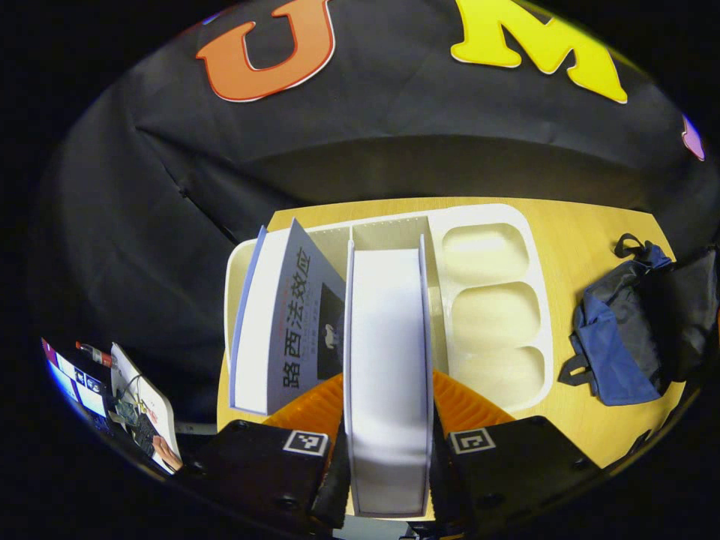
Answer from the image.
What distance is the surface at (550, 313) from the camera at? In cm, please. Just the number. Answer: 29.6
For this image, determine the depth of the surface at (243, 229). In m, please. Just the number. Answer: 0.723
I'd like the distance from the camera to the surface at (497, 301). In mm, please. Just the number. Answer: 201
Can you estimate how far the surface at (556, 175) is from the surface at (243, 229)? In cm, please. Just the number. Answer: 88.5
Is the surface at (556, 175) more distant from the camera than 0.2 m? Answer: yes
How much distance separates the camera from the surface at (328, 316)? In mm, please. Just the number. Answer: 225
